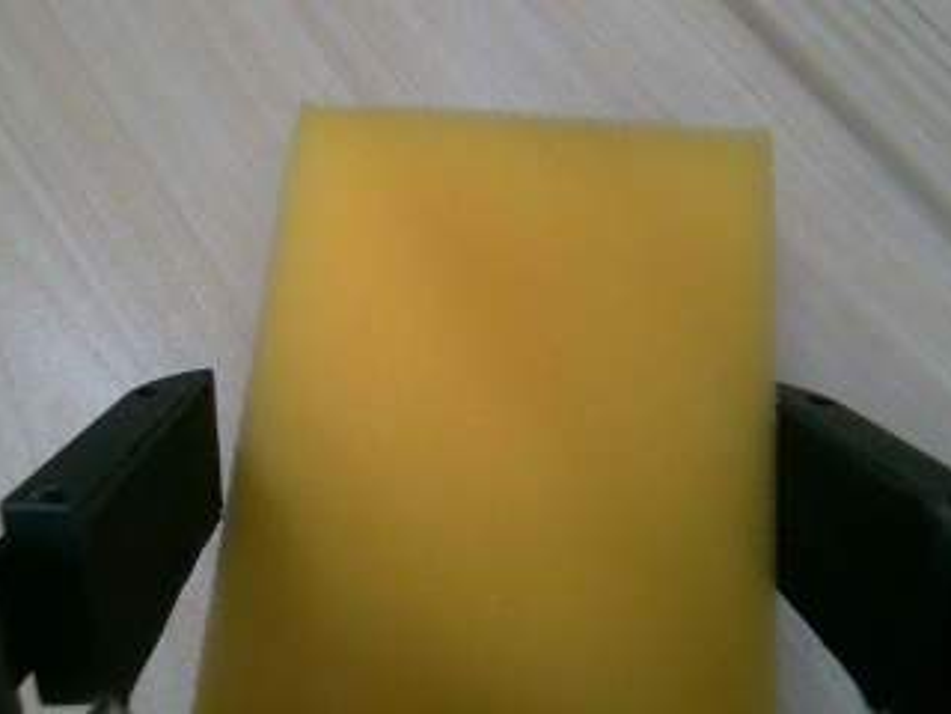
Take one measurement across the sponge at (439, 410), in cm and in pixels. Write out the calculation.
Physical span ≈ 6.8 cm
Edges: (245, 410), (771, 410)
Span in the image = 771 − 245 = 526 px
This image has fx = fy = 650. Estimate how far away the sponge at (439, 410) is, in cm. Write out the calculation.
Depth = focal length × physical span / span in the image = 650 × 6.8 / 526 = 8.4 cm
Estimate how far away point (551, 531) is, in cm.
7.9
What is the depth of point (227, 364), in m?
0.122
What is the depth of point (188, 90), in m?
0.136
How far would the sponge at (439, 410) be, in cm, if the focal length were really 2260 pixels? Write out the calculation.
Depth = focal length × physical span / span in the image = 2260 × 6.8 / 526 = 29.2 cm
